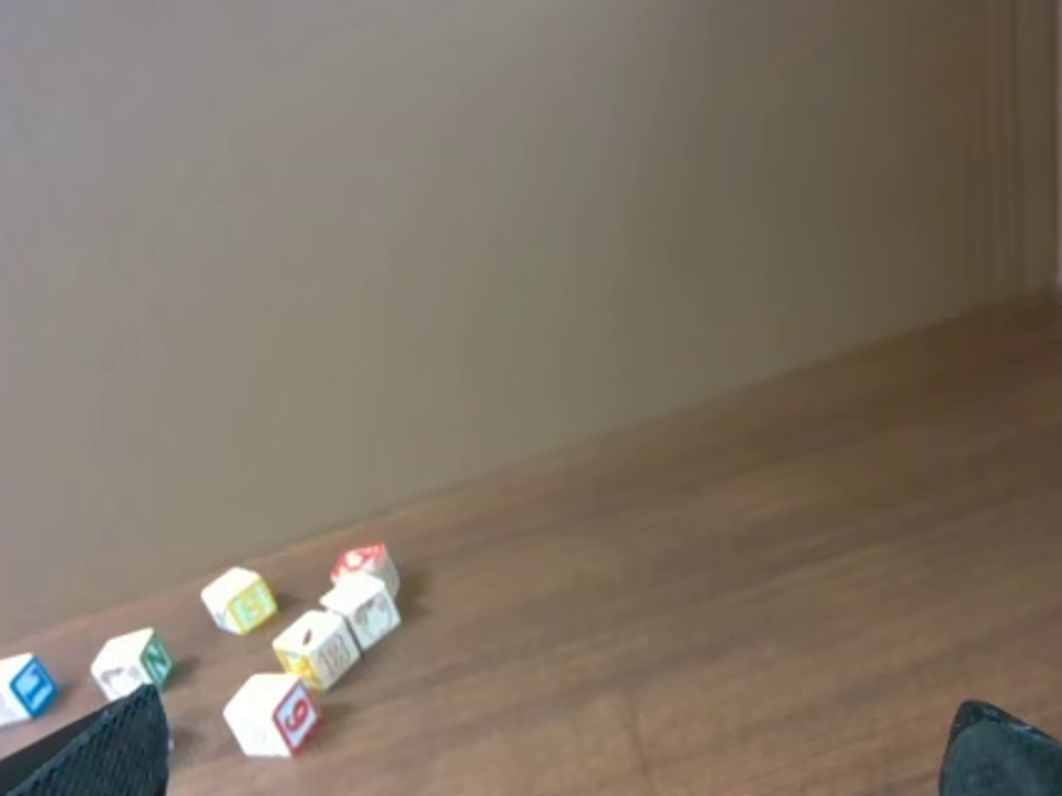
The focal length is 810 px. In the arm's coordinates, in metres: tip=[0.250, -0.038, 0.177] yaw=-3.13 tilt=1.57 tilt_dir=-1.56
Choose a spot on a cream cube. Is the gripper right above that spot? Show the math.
Cream cube: at (274, 715)
Spot straight below the gripper: below the image
Gap right in the image ≈ -0.192 m
Gap up in the image ≈ 0.233 m
Image right, in the arm's axes = (cos(yaw), sin(yaw)) = (cos(-3.13), sin(-3.13)) = (-1.000, -0.012)
Image up, in the arm's axes = (-sin(yaw), cos(yaw)) = (0.012, -1.000)
Move = gap right × image right + gap up × image up = -0.192 × (-1.000, -0.012) + 0.233 × (0.012, -1.000) = (0.195, -0.231) m
Goal = tip + move = (0.250, -0.038) + (0.195, -0.231) = (0.445, -0.269) m
Distance to move = √(0.195² + (-0.231)²) = 0.302 m
Lined up (within 0.02 m)? 0.302 ≥ 0.02, so no
